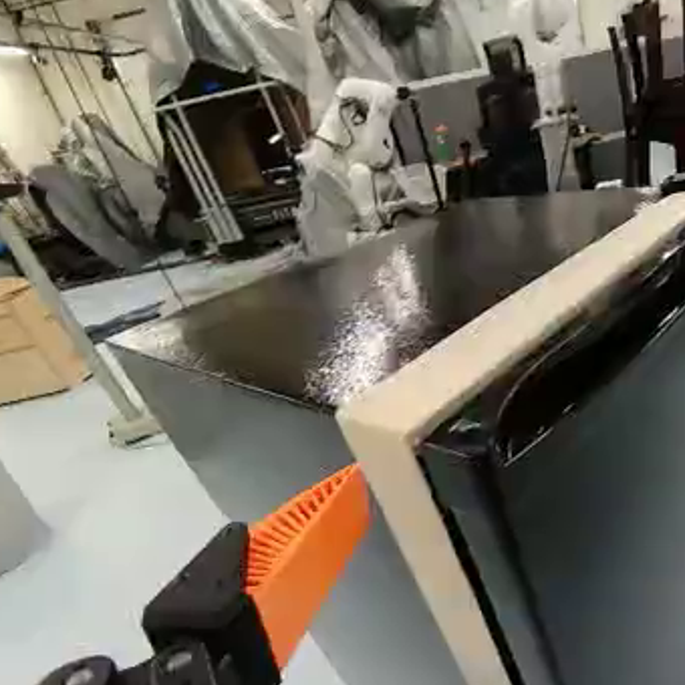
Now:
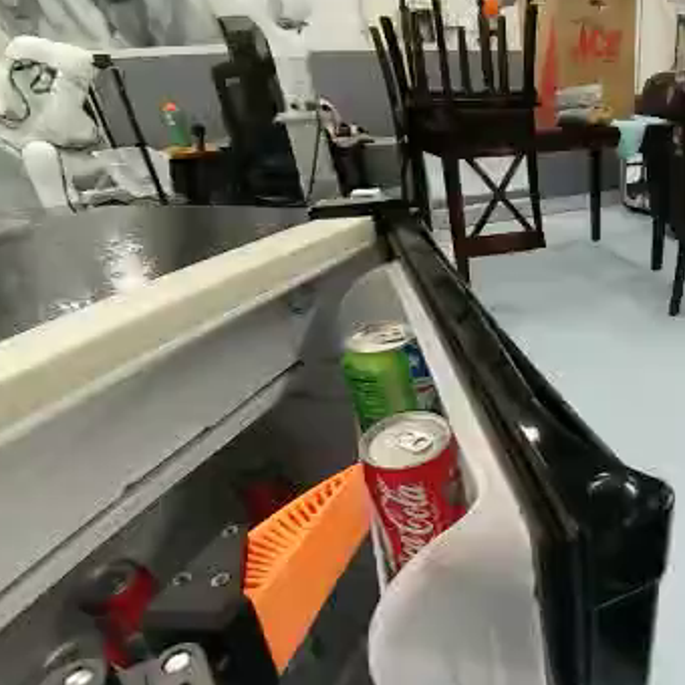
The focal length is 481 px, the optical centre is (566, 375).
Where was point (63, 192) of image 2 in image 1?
[374, 203]
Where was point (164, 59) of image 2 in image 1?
[440, 86]
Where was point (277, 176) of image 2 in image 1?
[519, 179]
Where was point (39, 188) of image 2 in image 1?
[357, 201]
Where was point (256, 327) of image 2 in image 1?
hidden
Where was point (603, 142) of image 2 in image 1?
out of view
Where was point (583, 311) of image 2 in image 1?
out of view
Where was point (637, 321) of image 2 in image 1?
out of view
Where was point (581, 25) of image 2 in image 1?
out of view
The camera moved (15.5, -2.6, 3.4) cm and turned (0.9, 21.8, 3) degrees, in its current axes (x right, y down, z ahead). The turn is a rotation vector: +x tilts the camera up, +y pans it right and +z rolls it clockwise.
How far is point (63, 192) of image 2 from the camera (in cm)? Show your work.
Same point in image 1: (374, 203)
Lens distortion: too large to triangulate
Estimated depth ≈ 181.2 cm
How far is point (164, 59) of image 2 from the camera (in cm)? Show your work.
Same point in image 1: (440, 86)
Lens distortion: too large to triangulate
Estimated depth ≈ 264.9 cm
